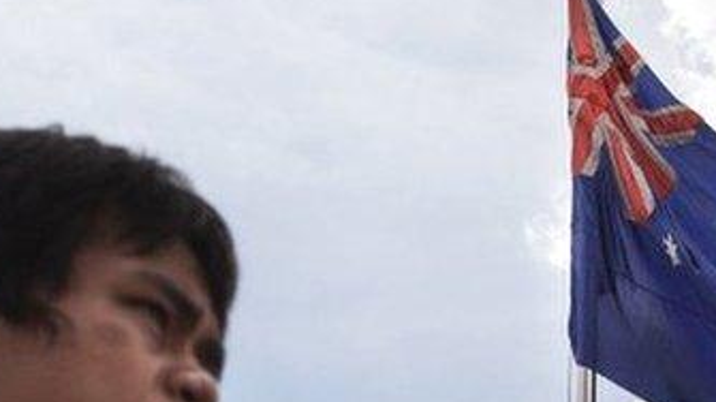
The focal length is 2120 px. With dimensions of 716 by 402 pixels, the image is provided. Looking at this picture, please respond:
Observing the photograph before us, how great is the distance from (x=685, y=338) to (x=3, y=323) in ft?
26.9

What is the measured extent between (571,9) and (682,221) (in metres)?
1.80

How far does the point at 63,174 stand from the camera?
114 inches

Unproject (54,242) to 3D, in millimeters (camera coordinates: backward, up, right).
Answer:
(-2795, -55, -401)

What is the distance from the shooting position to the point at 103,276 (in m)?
2.78

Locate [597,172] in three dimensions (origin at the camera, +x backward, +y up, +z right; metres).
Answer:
(-11.35, 0.15, 1.28)

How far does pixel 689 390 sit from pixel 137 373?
8.10m

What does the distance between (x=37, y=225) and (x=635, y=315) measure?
813 cm

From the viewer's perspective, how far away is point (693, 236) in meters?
11.1

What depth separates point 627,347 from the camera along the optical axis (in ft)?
34.7

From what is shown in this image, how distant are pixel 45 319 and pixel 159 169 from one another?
41cm

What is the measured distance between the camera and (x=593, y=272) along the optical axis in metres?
10.9

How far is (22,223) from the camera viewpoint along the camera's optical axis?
9.16 ft

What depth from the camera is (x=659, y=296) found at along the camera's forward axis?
35.3ft

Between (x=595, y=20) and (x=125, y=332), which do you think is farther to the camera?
(x=595, y=20)

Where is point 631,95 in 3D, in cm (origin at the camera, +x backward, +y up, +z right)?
(-1166, 58, 150)

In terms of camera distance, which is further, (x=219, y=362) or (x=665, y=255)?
(x=665, y=255)

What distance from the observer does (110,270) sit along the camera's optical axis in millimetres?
2799

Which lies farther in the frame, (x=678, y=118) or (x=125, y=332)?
(x=678, y=118)

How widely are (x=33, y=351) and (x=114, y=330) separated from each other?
11cm

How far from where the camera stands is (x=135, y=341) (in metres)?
2.70
